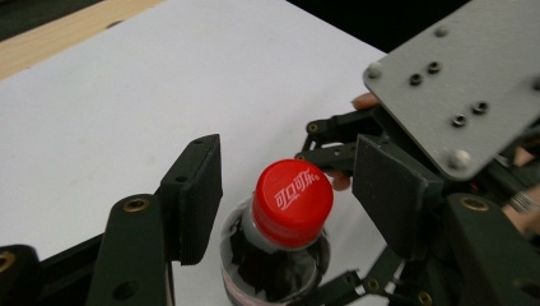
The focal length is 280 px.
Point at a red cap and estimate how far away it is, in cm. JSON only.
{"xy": [293, 199], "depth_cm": 10.8}
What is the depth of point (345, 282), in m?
0.144
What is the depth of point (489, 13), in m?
0.103
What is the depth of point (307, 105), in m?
0.384
